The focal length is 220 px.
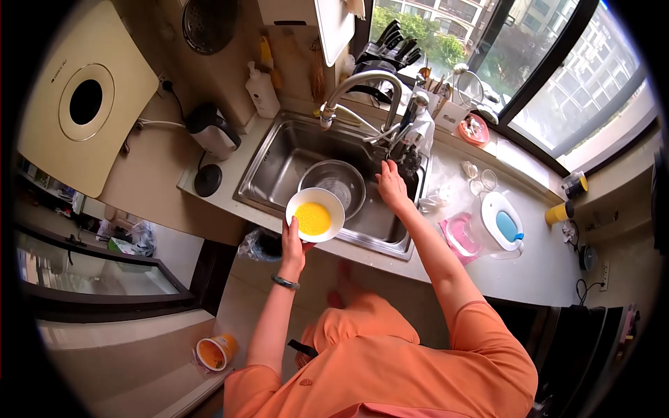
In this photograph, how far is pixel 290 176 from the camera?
0.990 metres

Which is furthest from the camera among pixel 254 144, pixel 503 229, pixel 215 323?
pixel 215 323

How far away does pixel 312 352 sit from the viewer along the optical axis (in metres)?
0.409

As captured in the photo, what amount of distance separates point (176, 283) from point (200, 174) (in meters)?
1.212

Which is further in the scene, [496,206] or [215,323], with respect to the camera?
[215,323]

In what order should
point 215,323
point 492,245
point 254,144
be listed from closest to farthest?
point 492,245 → point 254,144 → point 215,323

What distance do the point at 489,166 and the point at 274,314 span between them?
0.988m

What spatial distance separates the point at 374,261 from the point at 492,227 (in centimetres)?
38.4

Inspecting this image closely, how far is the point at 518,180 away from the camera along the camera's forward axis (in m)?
0.760

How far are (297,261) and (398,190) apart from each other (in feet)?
0.983

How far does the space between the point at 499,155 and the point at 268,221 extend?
3.175 ft

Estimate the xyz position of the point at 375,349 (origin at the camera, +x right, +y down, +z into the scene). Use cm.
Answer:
(6.0, 26.1, 30.9)

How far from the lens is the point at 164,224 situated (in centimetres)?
74.8

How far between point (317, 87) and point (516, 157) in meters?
0.911

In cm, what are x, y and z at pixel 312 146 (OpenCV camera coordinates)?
(-16.9, -32.1, 122.3)

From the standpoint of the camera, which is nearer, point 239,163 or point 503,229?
point 503,229

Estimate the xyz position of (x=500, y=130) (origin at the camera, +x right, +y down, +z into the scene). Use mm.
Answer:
(721, -320, 739)

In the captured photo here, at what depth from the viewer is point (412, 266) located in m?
0.682

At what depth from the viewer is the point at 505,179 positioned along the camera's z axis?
31.81 inches

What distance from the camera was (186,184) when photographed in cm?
74.0

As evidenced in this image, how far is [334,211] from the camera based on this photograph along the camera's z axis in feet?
1.772

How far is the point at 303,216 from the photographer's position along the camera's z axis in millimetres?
531
